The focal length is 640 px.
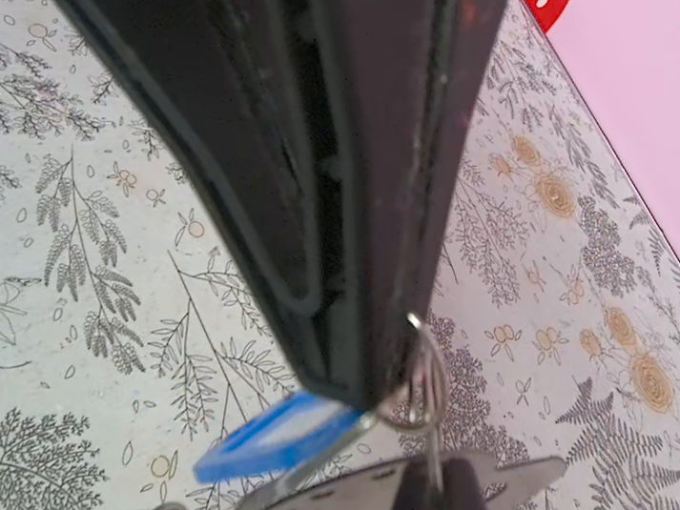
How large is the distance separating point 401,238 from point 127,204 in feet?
0.966

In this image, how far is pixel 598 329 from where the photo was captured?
45.6 cm

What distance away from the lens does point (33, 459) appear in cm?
28.6

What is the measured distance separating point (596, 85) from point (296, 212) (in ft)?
1.991

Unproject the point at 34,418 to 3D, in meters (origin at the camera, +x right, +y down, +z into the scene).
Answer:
(-0.117, 0.057, 0.290)

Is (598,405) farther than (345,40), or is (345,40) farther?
(598,405)

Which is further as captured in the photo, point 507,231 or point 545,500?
point 507,231

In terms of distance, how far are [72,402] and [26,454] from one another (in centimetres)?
2.2

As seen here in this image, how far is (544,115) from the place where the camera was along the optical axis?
1.799 feet

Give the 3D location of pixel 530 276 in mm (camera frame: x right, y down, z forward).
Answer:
(137, 13, 448)

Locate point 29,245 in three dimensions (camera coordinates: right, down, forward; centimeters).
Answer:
(-13.6, -0.8, 31.7)

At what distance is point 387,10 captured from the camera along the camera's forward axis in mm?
57

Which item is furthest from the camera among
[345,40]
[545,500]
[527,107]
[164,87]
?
[527,107]

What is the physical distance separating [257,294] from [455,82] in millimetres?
39

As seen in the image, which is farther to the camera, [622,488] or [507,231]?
[507,231]

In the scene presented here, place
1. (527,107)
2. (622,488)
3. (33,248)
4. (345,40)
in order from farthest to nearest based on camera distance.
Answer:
(527,107) > (622,488) > (33,248) > (345,40)

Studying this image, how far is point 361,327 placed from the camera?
77mm

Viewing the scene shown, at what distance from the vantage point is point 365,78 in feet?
0.194

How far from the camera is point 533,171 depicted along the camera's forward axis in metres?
0.505

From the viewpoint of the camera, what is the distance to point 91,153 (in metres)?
0.348

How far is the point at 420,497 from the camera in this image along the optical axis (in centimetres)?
8.9

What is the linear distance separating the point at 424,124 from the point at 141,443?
0.264 m

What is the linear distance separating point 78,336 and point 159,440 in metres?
0.055
